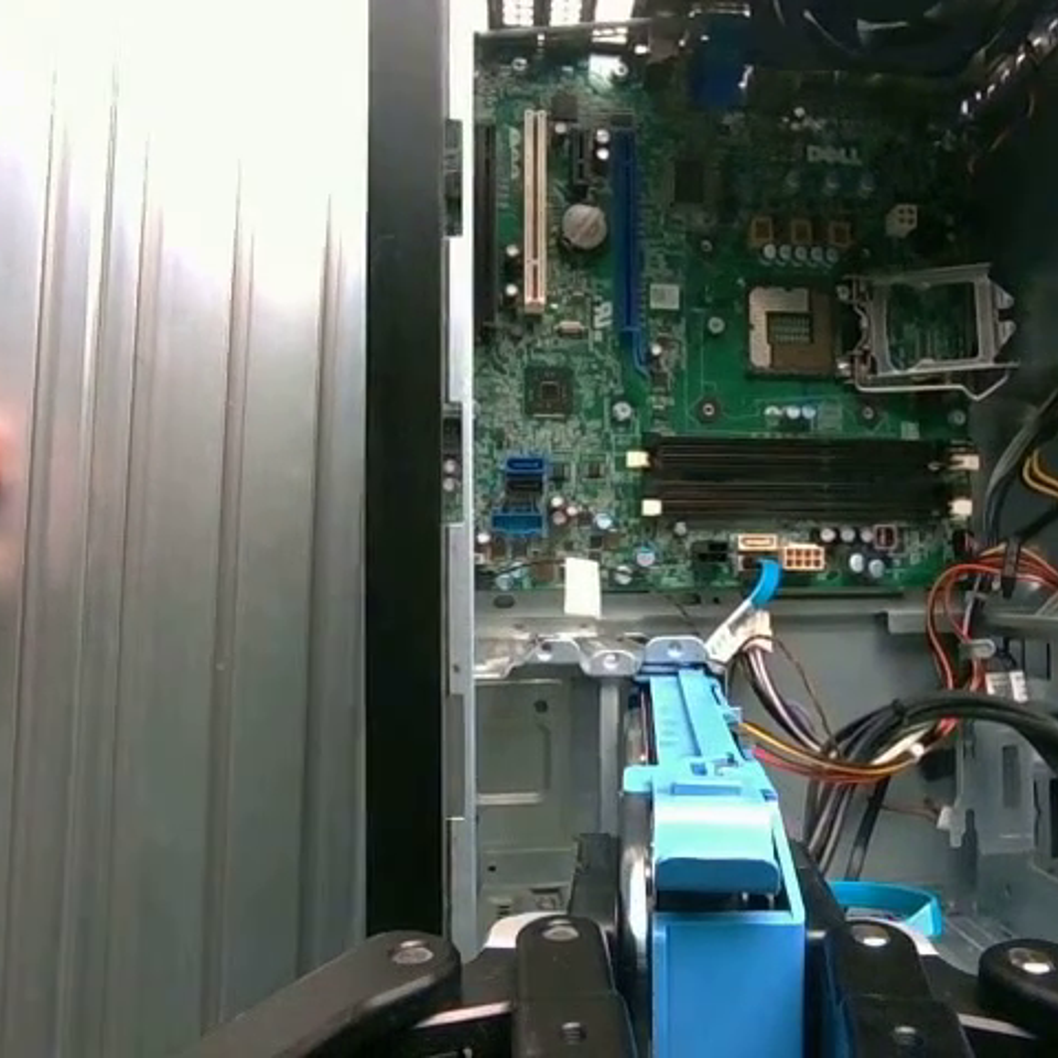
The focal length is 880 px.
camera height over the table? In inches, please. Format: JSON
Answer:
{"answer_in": 15.6}
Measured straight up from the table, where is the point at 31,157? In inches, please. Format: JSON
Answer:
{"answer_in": 0.0}
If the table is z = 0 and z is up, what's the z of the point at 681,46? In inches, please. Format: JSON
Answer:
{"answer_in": 1.2}
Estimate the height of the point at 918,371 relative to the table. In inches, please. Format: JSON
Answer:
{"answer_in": 1.0}
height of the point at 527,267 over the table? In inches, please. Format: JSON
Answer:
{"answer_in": 1.2}
